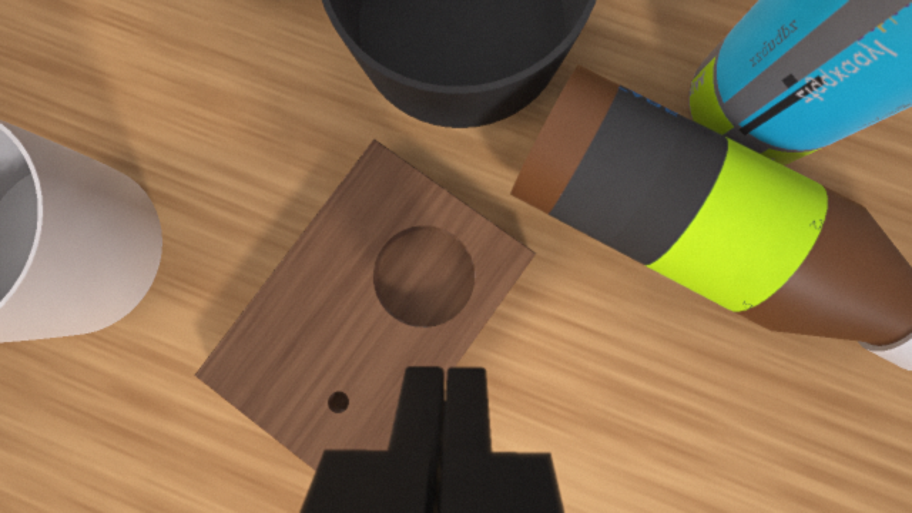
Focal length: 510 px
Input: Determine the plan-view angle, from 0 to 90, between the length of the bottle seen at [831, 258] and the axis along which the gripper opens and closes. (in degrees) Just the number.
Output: 28
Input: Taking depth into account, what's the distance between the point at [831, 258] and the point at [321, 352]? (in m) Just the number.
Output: 0.164
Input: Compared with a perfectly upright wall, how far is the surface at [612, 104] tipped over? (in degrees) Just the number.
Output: 69
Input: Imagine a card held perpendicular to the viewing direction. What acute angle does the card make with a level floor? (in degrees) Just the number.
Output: 6
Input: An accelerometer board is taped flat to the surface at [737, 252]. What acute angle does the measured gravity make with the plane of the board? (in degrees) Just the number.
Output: 56
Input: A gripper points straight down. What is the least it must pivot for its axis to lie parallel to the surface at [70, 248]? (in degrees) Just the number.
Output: 0
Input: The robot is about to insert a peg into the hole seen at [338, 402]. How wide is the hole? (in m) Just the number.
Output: 0.008
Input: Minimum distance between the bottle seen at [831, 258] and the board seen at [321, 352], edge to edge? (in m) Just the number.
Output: 0.012
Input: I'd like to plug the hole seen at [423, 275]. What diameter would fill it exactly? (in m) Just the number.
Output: 0.037
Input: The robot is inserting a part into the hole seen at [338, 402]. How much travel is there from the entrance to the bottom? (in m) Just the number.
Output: 0.008
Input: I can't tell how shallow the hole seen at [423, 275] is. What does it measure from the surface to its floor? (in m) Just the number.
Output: 0.010
